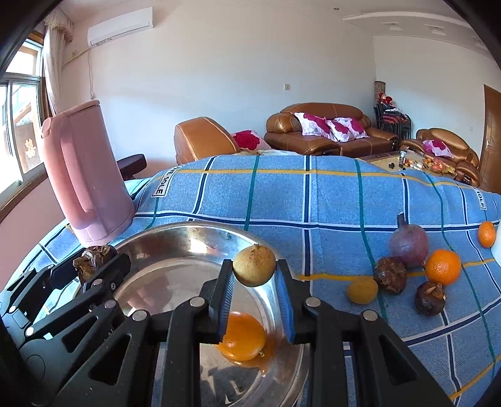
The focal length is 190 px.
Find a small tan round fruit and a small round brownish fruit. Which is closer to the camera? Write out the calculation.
Small tan round fruit: at (254, 263), depth ≈ 10.5 cm
Small round brownish fruit: at (362, 290), depth ≈ 14.1 cm
Comparison: 10.5 < 14.1
Closer: small tan round fruit
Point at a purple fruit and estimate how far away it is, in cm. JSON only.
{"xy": [407, 243], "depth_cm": 14.9}
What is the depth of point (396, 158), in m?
1.402
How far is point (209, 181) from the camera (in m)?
0.288
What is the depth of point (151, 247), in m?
0.206
